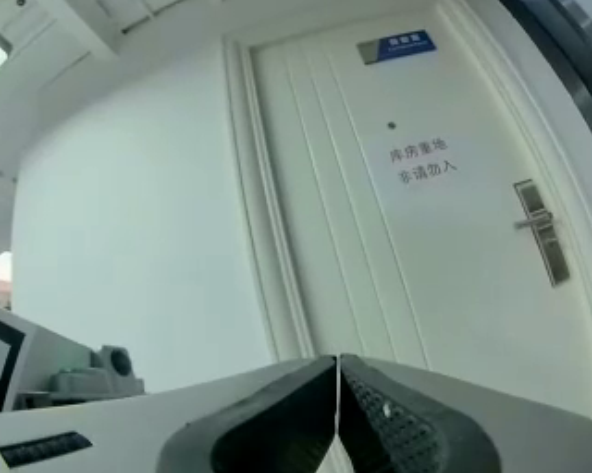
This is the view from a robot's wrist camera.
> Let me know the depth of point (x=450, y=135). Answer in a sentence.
It's roughly 0.762 m from the lens.
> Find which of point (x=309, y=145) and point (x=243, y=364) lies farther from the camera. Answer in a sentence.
That's point (x=309, y=145).
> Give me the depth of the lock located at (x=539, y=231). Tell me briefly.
Around 0.632 m.
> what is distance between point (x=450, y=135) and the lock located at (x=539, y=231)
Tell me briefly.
About 0.399 m apart.
